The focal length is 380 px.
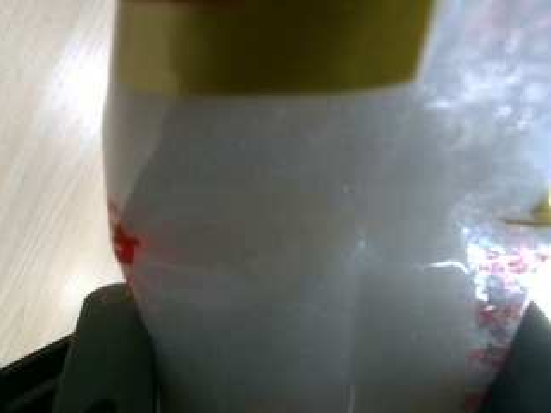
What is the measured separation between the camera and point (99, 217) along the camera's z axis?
0.970 feet

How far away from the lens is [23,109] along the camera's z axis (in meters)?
0.179

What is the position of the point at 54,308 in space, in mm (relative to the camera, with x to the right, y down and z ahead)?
(-177, 82, 288)

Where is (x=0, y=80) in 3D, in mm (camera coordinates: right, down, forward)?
(-124, -57, 160)

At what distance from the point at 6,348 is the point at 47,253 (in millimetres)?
73

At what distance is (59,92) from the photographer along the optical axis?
19.8 centimetres

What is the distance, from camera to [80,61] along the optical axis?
0.668 ft

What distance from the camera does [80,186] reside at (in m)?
0.252

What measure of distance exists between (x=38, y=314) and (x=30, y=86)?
17.8cm

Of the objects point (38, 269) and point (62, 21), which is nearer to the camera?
point (62, 21)

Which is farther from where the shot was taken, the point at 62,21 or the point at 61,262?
the point at 61,262

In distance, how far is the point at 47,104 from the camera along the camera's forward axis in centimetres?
19.2

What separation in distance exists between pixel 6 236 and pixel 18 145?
0.184 ft

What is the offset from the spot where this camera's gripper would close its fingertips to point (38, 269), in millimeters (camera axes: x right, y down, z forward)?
(-165, 37, 134)

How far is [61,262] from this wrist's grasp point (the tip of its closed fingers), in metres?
0.228

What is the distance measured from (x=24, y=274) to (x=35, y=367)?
210 mm

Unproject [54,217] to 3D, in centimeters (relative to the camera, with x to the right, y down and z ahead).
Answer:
(-14.7, 0.7, 23.9)

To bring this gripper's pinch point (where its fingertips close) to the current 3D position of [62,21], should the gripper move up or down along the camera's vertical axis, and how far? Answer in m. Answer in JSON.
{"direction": "up", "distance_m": 0.100}

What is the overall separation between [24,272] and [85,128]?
10.3 centimetres

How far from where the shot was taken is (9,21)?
15.4cm

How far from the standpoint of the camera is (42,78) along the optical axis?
18.2 centimetres

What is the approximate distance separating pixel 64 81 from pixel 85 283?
190mm

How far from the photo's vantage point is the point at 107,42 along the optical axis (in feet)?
0.718
